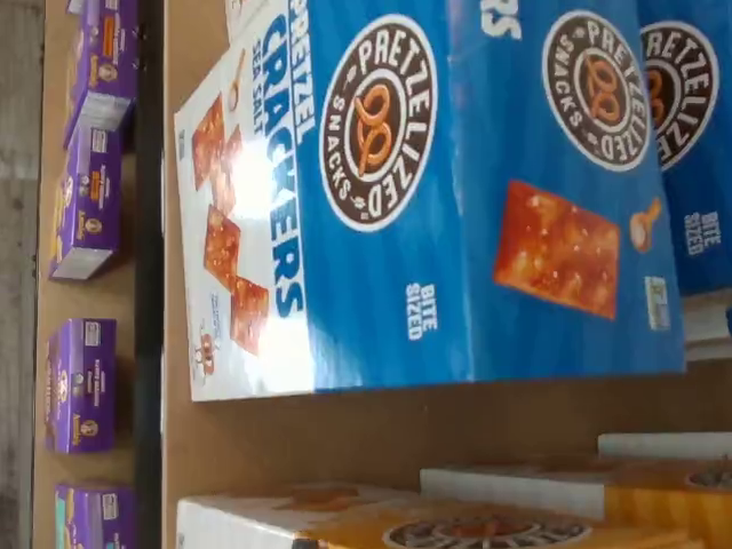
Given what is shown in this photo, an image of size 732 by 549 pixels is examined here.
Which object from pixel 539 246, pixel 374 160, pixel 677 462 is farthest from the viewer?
pixel 677 462

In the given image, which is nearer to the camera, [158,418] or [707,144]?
[707,144]

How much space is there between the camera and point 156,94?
1.203 ft

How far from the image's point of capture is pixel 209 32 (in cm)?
36.5

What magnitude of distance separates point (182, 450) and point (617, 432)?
11.66 inches

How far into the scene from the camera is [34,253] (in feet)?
3.20

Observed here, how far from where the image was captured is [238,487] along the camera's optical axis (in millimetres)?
329

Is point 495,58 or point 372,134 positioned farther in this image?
point 372,134

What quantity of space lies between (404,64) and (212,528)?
18.7 centimetres

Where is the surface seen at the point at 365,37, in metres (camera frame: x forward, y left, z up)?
(0.193, 0.003, 0.069)

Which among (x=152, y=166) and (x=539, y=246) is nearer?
(x=539, y=246)

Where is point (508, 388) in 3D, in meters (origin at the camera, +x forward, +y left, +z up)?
(0.431, -0.083, -0.063)

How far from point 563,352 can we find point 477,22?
79 millimetres

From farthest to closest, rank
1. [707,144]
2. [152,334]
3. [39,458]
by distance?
1. [39,458]
2. [152,334]
3. [707,144]

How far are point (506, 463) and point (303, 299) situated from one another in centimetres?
19.9

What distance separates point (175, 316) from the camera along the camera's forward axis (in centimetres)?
32.9

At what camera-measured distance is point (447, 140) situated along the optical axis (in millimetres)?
159

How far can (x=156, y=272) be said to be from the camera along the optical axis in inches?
13.96

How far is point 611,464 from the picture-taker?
0.33m

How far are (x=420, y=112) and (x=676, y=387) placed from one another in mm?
423

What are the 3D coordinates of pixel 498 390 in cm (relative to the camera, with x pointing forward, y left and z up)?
(42.7, -7.6, -6.4)

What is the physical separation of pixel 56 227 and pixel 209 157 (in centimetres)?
64.5

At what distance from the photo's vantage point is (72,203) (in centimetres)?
76.1
